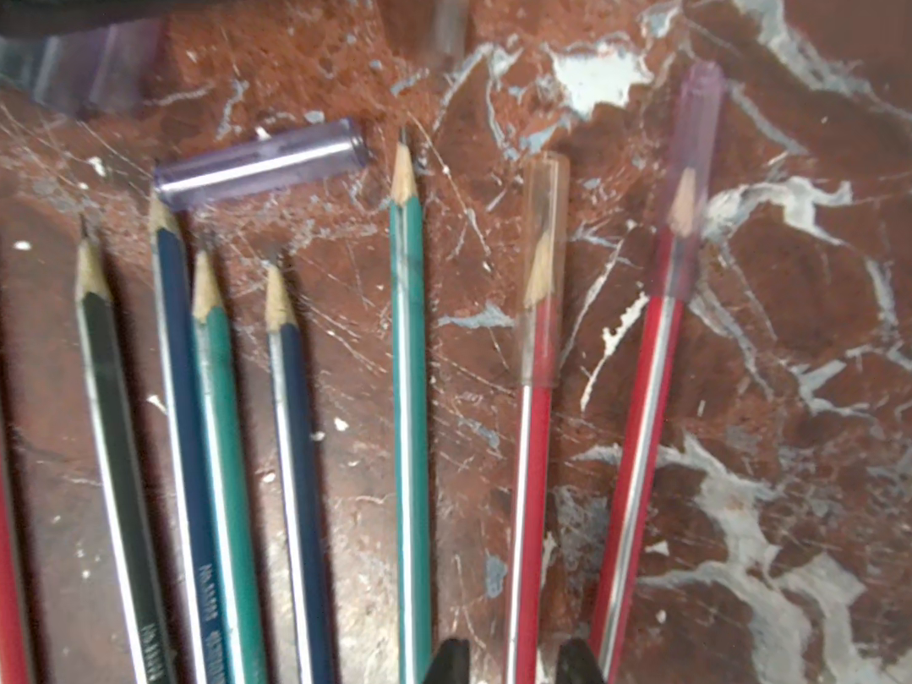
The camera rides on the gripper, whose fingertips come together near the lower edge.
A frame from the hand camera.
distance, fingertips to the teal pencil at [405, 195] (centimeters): 8.9
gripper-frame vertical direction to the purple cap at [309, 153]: up
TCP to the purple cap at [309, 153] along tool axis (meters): 0.065
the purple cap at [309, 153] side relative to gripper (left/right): left
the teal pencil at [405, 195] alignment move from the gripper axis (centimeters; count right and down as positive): -2.4, -5.8
